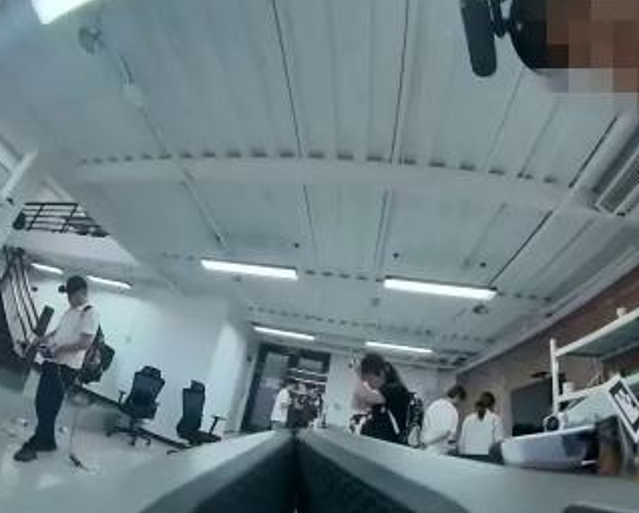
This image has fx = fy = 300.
What depth does the camera see the spot at pixel [107, 270] at? Round it. Spell it out.

four hundred forty-nine centimetres

Estimate, in the real 3D scene, the distance from the spot at pixel [161, 178] to the spot at pixel [364, 119]. Round it. Spell it out.

one hundred eighty-nine centimetres

is the spot at pixel [324, 23] more distant from the lens than the spot at pixel [364, 119]
Yes or no?

no

Given the spot at pixel [161, 178] and the spot at pixel [449, 403], return the one farther from the camera.

the spot at pixel [449, 403]

does the spot at pixel [489, 375] exceed 700 centimetres in distance from the camera
Yes or no?

no

